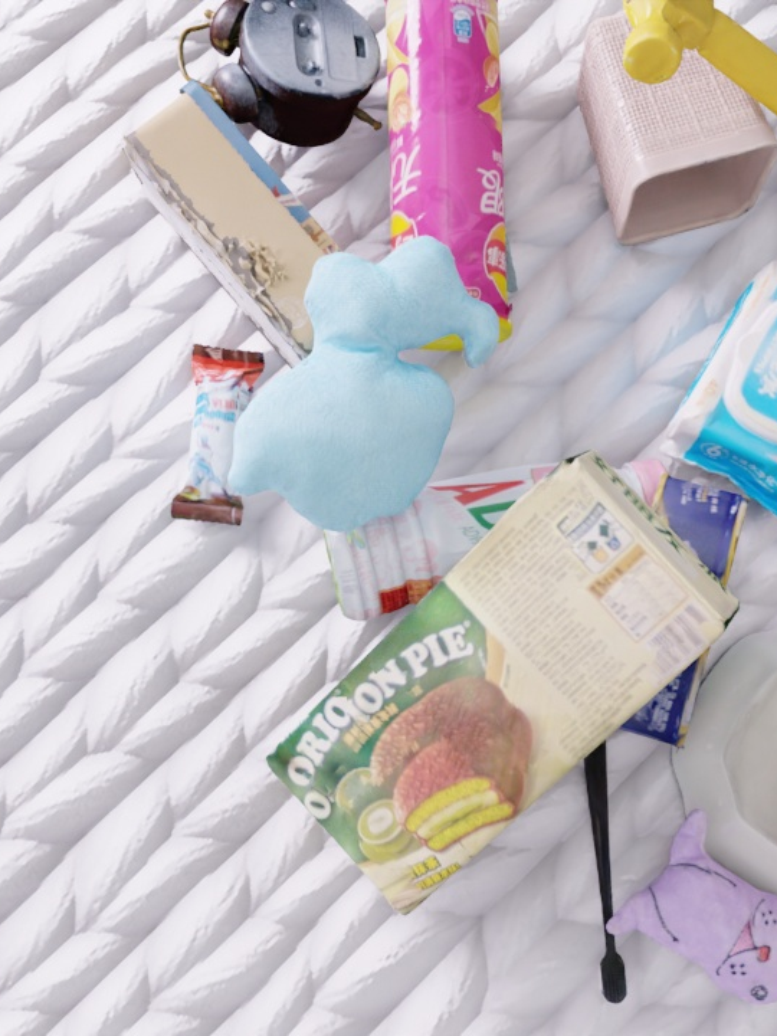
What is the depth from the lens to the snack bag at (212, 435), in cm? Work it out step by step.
Edge pixels: (230, 349), (206, 522)
True size across the view ≈ 10.2 cm
Apparent size = √((230 - 206)² + (522 - 349)²) = 175 px
Focal length ≈ 1320 px
Distance = focal length × true size / apparent size = 1320 × 10.2 / 175 = 76.9 cm
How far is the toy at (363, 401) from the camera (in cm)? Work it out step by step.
Edge pixels: (438, 242), (300, 516)
True size across the view ≈ 16.2 cm
Apparent size = √((438 - 300)² + (516 - 242)²) = 307 px
Distance = focal length × true size / apparent size = 1320 × 16.2 / 307 = 69.7 cm
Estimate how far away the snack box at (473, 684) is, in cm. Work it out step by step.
Edge pixels: (326, 830), (667, 526)
True size across the view ≈ 23.5 cm
Apparent size = √((667 - 326)² + (830 - 526)²) = 457 px
Distance = focal length × true size / apparent size = 1320 × 23.5 / 457 = 67.9 cm
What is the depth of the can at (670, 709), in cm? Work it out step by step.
Edge pixels: (706, 485), (646, 738)
True size across the view ≈ 14.2 cm
Apparent size = √((706 - 646)² + (738 - 485)²) = 260 px
Distance = focal length × true size / apparent size = 1320 × 14.2 / 260 = 72.1 cm
